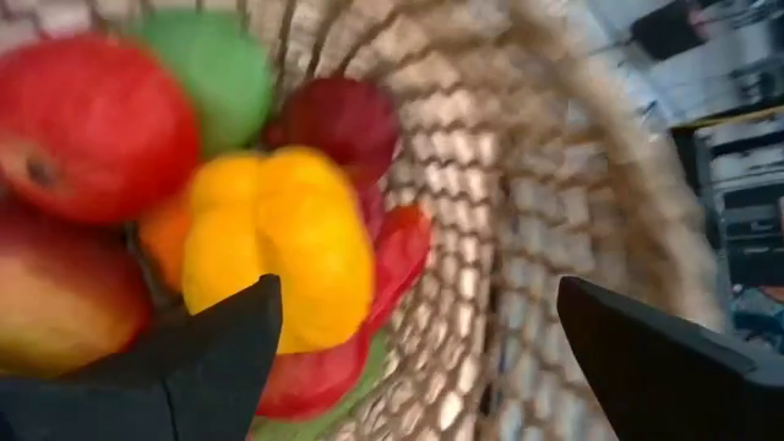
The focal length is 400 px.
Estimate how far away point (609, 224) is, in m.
0.162
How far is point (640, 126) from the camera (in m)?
0.120
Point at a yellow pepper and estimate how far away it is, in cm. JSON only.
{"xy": [276, 224], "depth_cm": 15.1}
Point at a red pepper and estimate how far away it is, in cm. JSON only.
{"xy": [314, 377], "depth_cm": 17.8}
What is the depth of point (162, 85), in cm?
17.8
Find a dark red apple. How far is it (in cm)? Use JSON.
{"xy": [99, 130], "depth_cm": 15.8}
